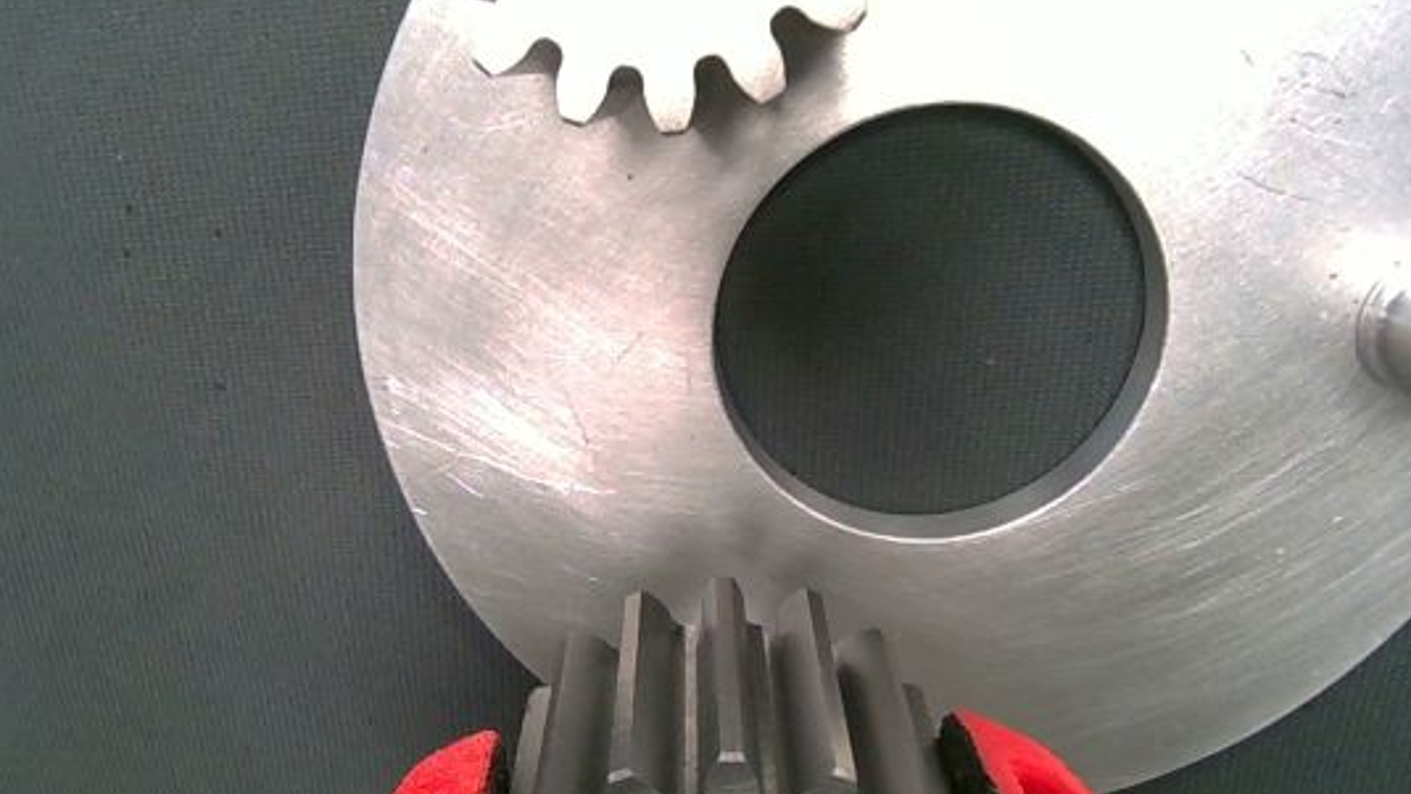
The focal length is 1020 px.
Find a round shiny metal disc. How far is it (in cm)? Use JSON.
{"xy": [1246, 32], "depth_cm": 10.3}
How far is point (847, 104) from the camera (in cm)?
11.0
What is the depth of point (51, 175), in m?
0.131
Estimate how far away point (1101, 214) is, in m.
0.117
